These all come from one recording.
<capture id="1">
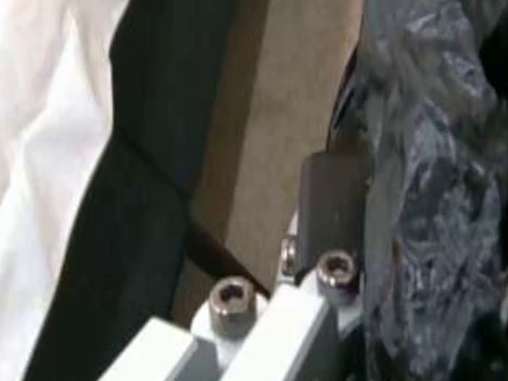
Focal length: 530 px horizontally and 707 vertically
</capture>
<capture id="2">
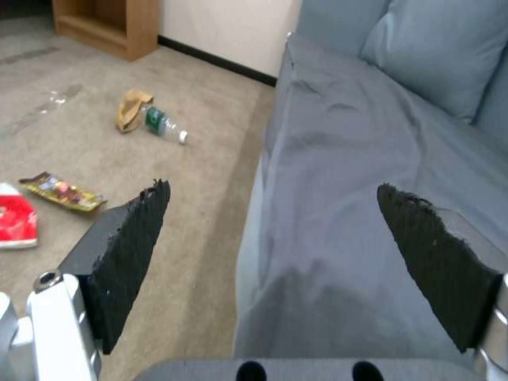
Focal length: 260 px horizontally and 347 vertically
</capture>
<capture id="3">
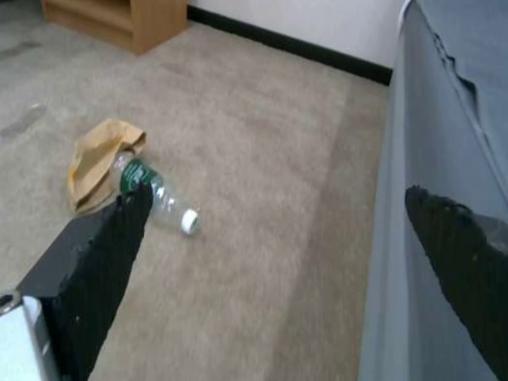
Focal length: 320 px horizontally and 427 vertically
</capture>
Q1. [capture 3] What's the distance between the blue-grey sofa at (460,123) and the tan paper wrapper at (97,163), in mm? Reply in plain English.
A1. The distance is about 573 mm.

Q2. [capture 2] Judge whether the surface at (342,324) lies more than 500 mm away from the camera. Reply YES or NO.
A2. NO

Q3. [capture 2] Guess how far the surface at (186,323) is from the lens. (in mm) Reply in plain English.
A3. Maybe 509 mm.

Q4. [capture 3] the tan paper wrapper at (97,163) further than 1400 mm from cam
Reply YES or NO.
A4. NO

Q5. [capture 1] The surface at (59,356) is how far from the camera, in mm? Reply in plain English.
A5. I'd say 324 mm.

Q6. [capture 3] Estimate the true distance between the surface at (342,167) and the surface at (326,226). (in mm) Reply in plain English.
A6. Estimated: 196 mm.

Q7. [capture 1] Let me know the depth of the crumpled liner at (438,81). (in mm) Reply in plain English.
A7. Approximately 82 mm.

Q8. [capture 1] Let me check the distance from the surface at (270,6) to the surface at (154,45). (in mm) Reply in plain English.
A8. Somewhere around 448 mm.

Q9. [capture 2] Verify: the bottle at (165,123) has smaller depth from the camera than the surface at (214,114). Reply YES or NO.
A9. YES

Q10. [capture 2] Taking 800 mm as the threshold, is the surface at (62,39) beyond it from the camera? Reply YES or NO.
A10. YES

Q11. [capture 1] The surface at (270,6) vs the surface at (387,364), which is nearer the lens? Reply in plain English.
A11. It looks like the surface at (387,364) is nearer.

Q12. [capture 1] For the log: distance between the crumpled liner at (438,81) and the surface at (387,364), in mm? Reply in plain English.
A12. Approximately 34 mm.

